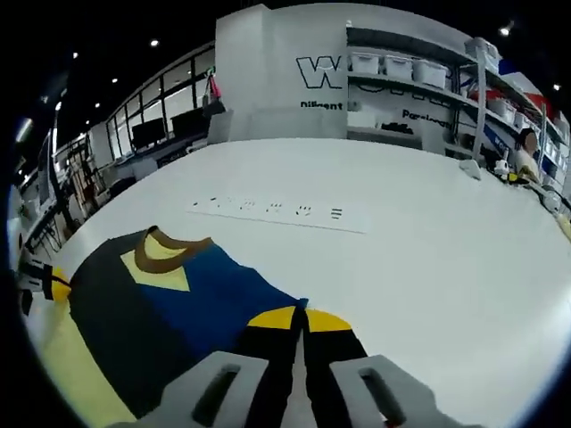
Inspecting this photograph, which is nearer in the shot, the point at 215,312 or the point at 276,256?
the point at 215,312

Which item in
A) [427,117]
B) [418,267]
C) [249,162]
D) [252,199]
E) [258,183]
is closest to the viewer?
[418,267]

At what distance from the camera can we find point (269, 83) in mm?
1842

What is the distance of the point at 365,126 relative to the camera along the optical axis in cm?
151.2

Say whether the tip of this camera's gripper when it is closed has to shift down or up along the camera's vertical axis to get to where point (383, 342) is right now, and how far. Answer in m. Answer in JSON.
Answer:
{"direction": "down", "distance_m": 0.027}

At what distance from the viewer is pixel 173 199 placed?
1.044ft

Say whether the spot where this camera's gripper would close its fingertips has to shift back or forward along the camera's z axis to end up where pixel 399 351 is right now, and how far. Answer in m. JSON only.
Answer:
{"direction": "back", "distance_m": 0.036}

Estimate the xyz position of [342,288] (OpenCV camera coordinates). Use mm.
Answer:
(37, 54, 145)

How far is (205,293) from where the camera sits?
139mm

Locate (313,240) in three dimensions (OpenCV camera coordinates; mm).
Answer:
(18, 18, 198)

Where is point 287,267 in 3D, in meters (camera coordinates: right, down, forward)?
(-0.008, 0.041, 0.167)

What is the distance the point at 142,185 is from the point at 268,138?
66.5 centimetres

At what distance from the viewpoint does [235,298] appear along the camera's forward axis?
135 mm

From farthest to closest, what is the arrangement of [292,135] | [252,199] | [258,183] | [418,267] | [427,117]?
[427,117]
[292,135]
[258,183]
[252,199]
[418,267]

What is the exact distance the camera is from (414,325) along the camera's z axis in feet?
0.346

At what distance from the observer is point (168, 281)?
147 millimetres

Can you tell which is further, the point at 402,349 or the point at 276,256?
the point at 276,256

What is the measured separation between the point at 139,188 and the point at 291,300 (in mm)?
594

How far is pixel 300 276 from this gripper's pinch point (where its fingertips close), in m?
0.033

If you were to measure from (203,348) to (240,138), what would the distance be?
224.1 cm

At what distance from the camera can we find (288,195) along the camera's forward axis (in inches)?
11.30

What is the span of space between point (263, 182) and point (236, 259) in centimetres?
19.7

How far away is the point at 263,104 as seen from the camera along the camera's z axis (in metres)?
1.991

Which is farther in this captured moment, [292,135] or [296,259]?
[292,135]

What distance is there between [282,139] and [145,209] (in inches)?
24.02

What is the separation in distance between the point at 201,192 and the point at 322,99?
2.249m

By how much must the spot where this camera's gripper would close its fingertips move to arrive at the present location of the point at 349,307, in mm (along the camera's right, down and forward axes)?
(29, 9, 2)
